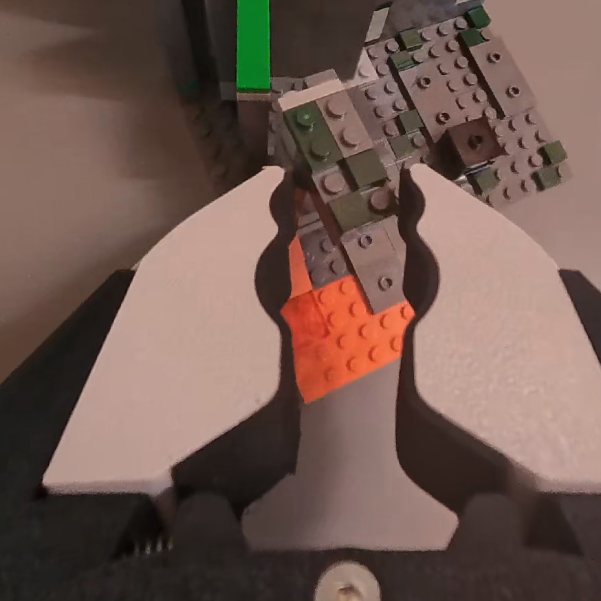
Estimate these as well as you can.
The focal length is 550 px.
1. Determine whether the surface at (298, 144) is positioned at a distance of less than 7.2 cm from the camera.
No
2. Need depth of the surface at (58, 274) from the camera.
Its depth is about 19.0 cm.
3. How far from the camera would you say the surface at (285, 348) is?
8.2 cm or so.
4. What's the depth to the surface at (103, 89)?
Somewhere near 19.8 cm.
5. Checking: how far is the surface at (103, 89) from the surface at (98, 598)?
Roughly 18.4 cm.
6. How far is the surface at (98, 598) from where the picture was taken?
Roughly 5.7 cm from the viewpoint.
